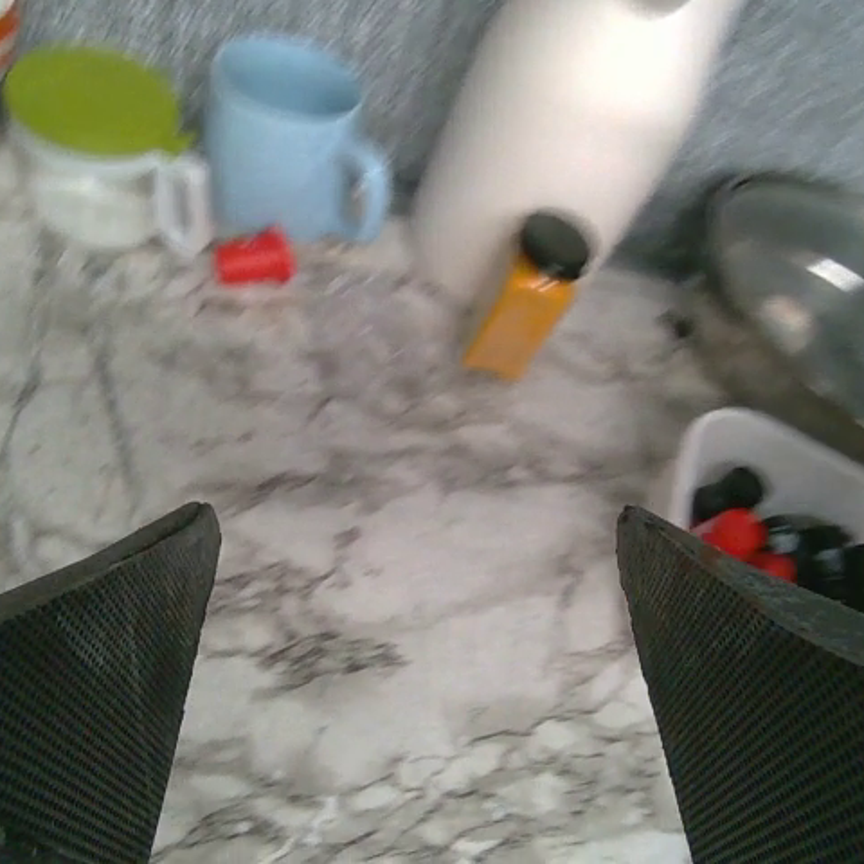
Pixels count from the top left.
Question: Should the robot move its gripper left or right to get away from the white container located at (576,103)?
Options: left | right
Answer: left

Question: Hey, is the pale blue mug located at (292,161) off to the left of your fingertips?
Options: Yes | No
Answer: Yes

Question: Would the gripper fingertips undershoot the pale blue mug located at (292,161) given a forward move of 170 mm?
Options: Yes | No
Answer: Yes

Question: Does a 100 mm forward stroke of the gripper leave the fingertips short of the white container located at (576,103)?
Options: No | Yes
Answer: Yes

